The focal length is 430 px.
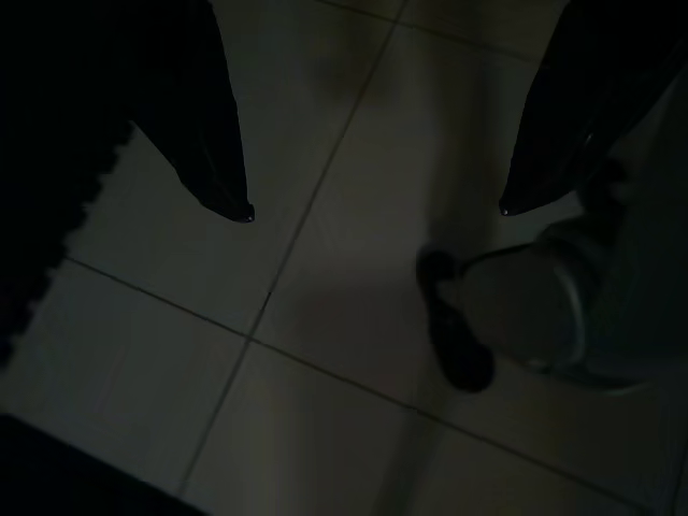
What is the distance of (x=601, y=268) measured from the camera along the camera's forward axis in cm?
22.5

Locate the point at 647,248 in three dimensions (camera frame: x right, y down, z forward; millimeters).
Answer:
(120, -5, 167)

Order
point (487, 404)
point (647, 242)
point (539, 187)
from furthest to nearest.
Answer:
point (487, 404), point (647, 242), point (539, 187)

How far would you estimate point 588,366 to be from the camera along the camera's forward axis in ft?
0.752

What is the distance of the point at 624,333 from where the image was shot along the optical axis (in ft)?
0.679

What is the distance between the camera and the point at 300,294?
2.043 feet

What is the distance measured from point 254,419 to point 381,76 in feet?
1.849

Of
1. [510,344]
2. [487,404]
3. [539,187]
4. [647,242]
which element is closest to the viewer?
[539,187]

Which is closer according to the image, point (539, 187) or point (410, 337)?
point (539, 187)

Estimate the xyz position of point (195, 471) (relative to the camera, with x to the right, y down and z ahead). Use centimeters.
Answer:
(-20.4, 28.6, 57.8)

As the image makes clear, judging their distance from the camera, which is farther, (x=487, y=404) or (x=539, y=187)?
(x=487, y=404)

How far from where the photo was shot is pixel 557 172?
8.7 cm

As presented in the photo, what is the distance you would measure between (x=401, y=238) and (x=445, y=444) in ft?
0.950

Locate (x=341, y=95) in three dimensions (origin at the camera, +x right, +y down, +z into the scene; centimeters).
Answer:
(-0.5, -27.3, 69.6)

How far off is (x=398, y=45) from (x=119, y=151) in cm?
50.4

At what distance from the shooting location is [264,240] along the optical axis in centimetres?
65.0

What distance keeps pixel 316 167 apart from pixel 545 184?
59.9cm

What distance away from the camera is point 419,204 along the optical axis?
0.642 m

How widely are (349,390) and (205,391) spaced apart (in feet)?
0.672

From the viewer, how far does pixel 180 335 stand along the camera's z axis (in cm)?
62.7

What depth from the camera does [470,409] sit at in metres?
0.568

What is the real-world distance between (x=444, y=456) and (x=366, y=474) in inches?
4.15

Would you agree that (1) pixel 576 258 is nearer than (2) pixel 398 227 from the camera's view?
Yes
